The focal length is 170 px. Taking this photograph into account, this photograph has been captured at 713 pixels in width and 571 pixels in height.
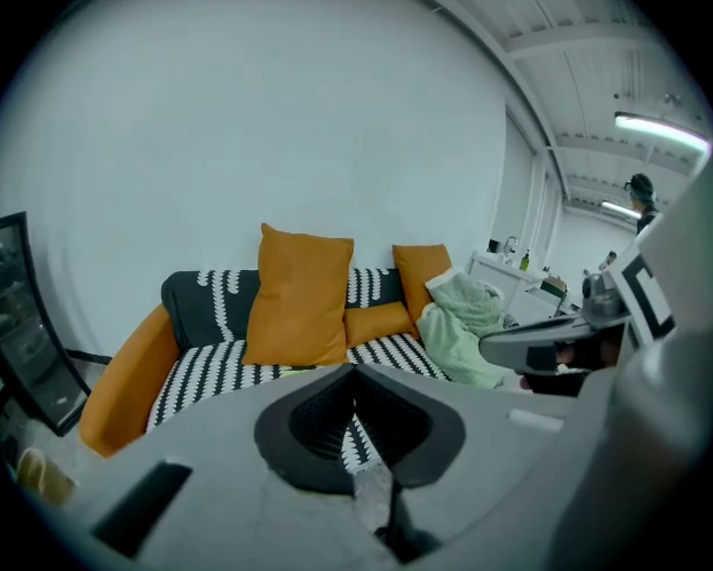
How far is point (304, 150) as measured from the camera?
583mm

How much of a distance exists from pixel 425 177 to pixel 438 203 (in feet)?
0.607

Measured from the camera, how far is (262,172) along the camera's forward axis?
1.826 feet

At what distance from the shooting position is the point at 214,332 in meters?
0.604

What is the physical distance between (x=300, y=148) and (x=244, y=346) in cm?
86.5

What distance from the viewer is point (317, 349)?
22.99 inches

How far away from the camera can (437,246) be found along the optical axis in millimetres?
979

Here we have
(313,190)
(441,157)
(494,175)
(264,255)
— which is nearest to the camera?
(264,255)

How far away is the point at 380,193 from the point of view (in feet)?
2.565

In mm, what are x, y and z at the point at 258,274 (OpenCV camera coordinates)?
(-414, -46, 667)

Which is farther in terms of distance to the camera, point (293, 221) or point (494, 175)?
point (494, 175)

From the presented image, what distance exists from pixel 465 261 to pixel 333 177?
116.5cm

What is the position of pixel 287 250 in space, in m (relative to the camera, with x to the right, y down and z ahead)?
(-0.243, -0.125, 0.577)

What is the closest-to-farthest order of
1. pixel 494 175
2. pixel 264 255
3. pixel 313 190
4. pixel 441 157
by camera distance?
pixel 264 255 → pixel 313 190 → pixel 441 157 → pixel 494 175

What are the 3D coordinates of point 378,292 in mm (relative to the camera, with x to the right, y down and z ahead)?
(113, 36, 895)

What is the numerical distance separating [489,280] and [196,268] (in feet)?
6.029

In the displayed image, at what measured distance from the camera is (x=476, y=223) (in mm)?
1153

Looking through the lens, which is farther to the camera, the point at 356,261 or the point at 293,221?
the point at 356,261

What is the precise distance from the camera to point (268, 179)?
57.6 centimetres

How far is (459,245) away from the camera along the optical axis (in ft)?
3.779

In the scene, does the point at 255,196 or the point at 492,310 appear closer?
the point at 255,196

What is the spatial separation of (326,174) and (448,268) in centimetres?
80.7

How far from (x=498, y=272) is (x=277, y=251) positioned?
147.0cm
